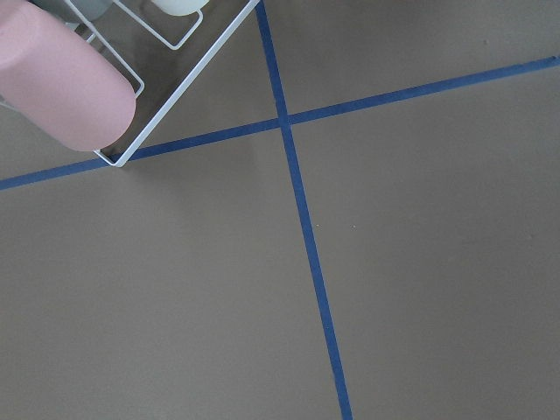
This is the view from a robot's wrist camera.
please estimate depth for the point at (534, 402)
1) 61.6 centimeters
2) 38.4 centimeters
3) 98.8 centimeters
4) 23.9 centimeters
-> 2) 38.4 centimeters
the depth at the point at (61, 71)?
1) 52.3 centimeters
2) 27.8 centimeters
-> 2) 27.8 centimeters
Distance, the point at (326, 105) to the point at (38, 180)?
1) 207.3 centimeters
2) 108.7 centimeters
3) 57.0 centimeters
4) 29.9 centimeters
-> 4) 29.9 centimeters
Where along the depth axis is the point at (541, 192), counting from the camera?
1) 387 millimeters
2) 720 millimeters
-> 1) 387 millimeters
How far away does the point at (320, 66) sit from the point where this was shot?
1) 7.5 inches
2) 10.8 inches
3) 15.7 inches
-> 3) 15.7 inches
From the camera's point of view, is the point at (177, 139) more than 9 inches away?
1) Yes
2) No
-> 1) Yes
